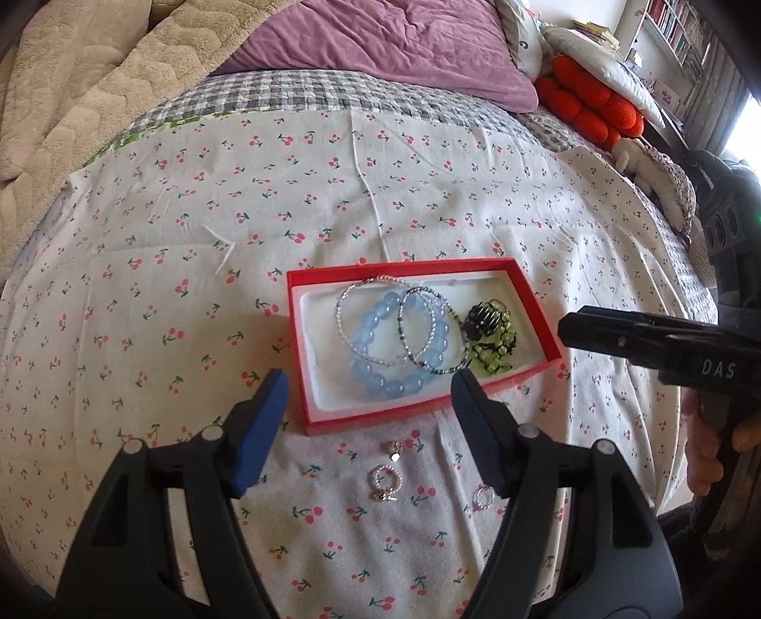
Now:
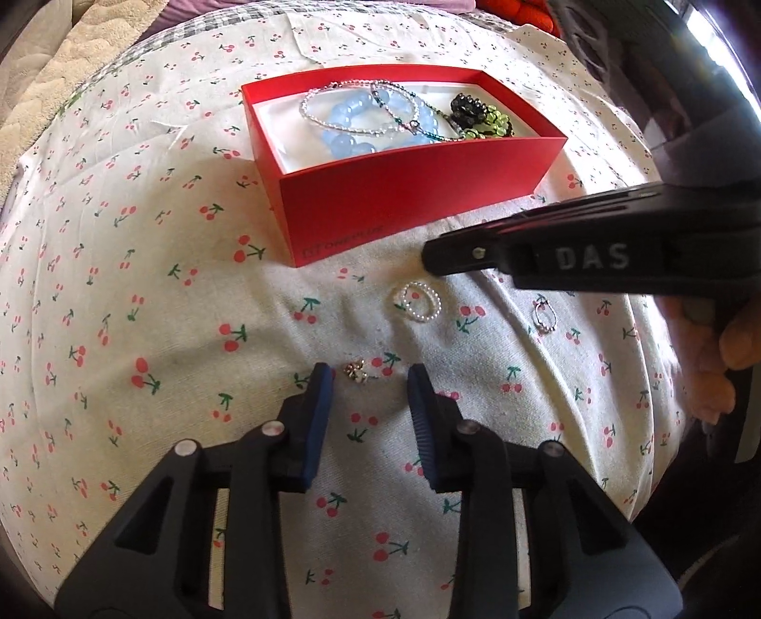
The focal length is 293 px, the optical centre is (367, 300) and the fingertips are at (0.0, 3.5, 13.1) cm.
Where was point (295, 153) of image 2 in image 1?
[323, 361]
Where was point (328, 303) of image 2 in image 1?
[326, 471]
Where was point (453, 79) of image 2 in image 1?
[482, 268]
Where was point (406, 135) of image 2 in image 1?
[413, 368]
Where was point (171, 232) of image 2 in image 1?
[215, 384]
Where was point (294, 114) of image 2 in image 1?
[329, 307]
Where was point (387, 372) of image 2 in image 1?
[355, 519]
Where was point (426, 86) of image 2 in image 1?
[454, 280]
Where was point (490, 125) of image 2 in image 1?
[496, 339]
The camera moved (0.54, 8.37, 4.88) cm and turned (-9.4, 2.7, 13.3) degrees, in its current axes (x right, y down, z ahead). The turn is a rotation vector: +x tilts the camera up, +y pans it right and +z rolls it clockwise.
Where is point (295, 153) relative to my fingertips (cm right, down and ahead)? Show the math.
Match in image 1: (323, 361)
Lens distortion: too large to triangulate
Estimated depth ~ 11.8 cm
Right of the camera ~ -3.3 cm
Down from the camera ~ -6.6 cm
Offset = (right, down, depth) - fingertips = (-3.3, -6.6, 11.8) - (0.0, 3.5, 13.1) = (-3.3, -10.1, -1.3) cm
Would closing now pinch that exact spot? no
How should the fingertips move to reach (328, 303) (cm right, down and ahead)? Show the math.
Match in image 1: (326, 471)
Lens distortion: too large to triangulate
Estimated depth ~ 12.9 cm
Right of the camera = (x - centre x) * depth / focal length = (328 - 367) * 12.9 / 293 = -1.7 cm
Down from the camera = (y - centre y) * depth / focal length = (303 - 300) * 12.9 / 293 = 0.1 cm
Offset = (right, down, depth) - fingertips = (-1.7, 0.1, 12.9) - (0.0, 3.5, 13.1) = (-1.7, -3.4, -0.2) cm
Would closing now pinch that exact spot? no
